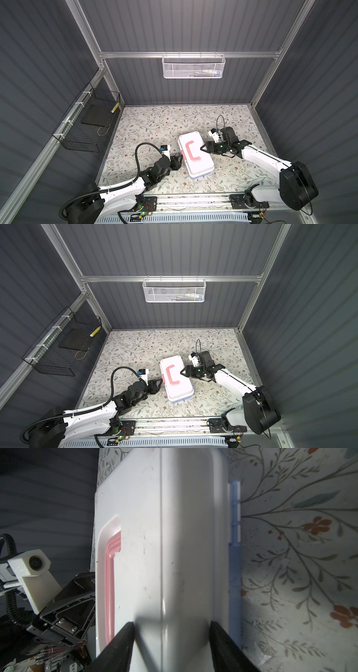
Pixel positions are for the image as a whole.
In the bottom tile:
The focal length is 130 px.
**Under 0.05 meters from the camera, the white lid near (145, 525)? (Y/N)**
N

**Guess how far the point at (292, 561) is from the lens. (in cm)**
12.7 centimeters

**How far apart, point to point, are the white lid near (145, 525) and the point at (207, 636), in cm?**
8.2 centimeters

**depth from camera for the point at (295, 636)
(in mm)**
125 millimeters

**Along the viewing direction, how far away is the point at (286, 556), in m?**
0.129 meters

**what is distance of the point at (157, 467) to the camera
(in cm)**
7.1 centimeters

